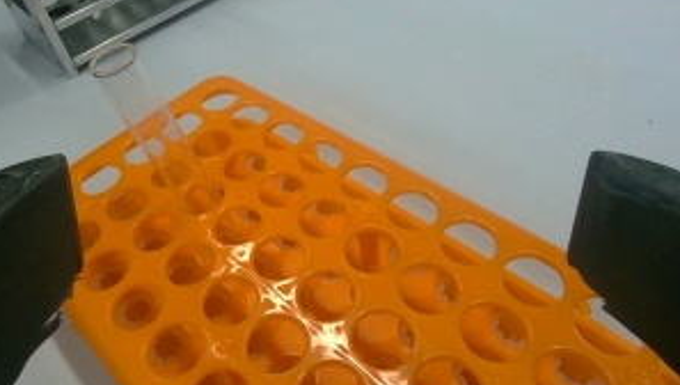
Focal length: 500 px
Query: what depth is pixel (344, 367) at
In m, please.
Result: 0.145 metres.
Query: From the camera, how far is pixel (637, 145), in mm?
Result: Close to 263 millimetres.
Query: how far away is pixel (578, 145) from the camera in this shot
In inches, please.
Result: Depth: 10.4 inches.
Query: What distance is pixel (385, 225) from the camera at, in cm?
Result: About 17.6 centimetres from the camera.
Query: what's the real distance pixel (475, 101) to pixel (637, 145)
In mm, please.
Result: ~82 millimetres
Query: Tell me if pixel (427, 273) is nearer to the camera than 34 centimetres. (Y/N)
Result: Y
